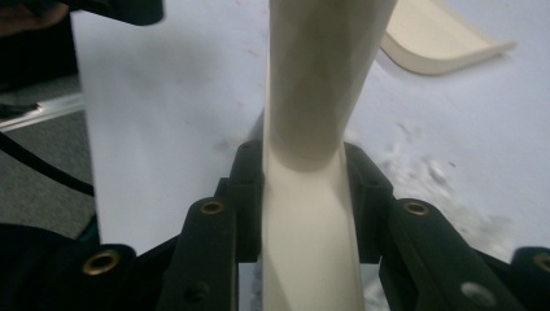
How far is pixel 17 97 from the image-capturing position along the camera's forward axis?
3.483 feet

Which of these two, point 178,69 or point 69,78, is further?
point 69,78

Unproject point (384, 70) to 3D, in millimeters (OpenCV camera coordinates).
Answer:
(92, -71, 235)

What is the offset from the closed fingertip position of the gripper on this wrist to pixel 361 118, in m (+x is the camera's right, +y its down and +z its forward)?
(0.055, -0.034, 0.096)

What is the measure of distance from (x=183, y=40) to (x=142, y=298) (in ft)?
0.79

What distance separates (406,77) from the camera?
0.757 ft

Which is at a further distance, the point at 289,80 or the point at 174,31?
the point at 174,31

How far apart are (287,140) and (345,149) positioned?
24 mm

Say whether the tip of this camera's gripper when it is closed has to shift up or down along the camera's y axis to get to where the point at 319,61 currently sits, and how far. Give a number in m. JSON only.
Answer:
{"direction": "up", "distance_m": 0.029}

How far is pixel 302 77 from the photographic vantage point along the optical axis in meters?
0.07

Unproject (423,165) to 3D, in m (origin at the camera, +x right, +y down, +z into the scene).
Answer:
(0.099, 0.007, 0.187)

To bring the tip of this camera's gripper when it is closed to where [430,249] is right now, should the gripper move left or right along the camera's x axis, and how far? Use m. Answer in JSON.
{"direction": "right", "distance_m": 0.023}

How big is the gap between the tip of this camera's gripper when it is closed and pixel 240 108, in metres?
0.11

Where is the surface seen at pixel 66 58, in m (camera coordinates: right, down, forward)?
(-0.771, -0.358, 1.038)

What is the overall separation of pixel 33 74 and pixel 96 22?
106.9cm

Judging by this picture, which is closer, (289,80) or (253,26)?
(289,80)

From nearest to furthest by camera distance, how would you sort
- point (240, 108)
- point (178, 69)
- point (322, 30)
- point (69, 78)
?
point (322, 30), point (240, 108), point (178, 69), point (69, 78)

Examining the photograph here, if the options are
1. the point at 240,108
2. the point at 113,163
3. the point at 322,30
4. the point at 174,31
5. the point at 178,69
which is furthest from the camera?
the point at 174,31

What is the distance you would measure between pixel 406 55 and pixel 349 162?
0.17 metres

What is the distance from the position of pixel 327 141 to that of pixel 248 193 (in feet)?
0.10

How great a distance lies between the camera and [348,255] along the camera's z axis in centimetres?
7.6

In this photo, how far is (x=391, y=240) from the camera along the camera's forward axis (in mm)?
73

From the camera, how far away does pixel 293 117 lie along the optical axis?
0.270 ft

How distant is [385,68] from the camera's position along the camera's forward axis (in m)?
0.24

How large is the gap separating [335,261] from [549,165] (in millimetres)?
203

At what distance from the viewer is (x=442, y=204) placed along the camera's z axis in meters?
0.17

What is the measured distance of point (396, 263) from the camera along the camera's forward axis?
7.0cm
